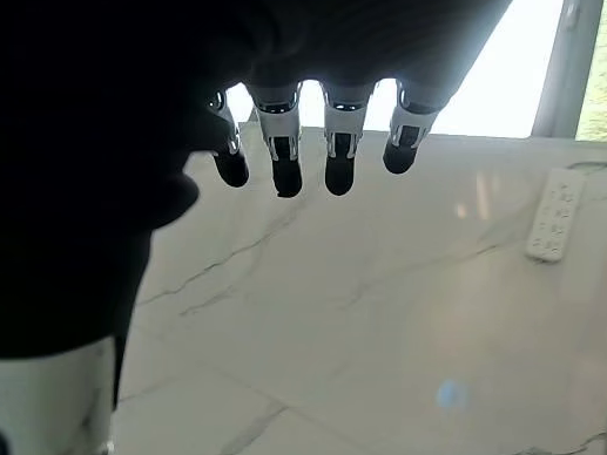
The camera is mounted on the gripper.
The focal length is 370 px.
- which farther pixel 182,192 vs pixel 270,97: pixel 270,97
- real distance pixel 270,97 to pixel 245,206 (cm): 102.6
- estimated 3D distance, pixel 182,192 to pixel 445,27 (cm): 5.4
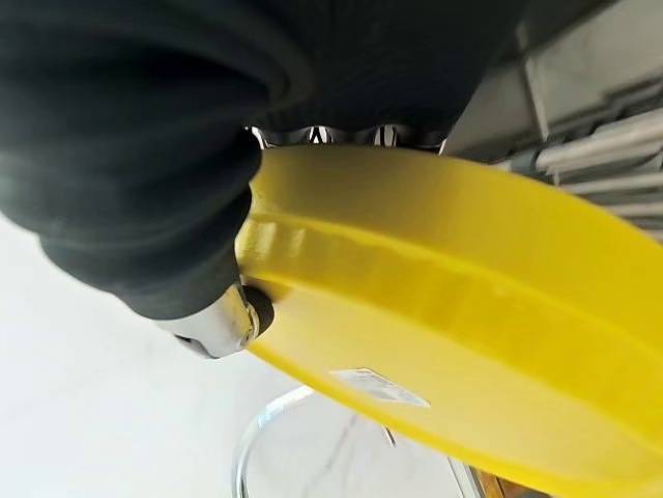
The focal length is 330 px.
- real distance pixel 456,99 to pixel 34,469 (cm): 69.3
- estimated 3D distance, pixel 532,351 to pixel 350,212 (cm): 5.3
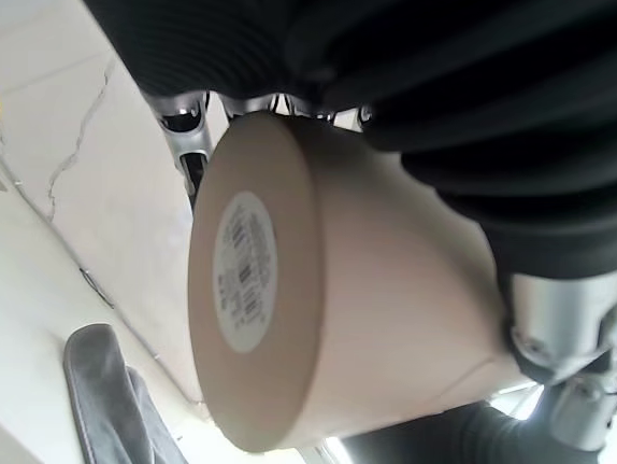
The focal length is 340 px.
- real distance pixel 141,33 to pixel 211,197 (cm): 4.6
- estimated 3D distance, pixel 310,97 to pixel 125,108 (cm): 78.7
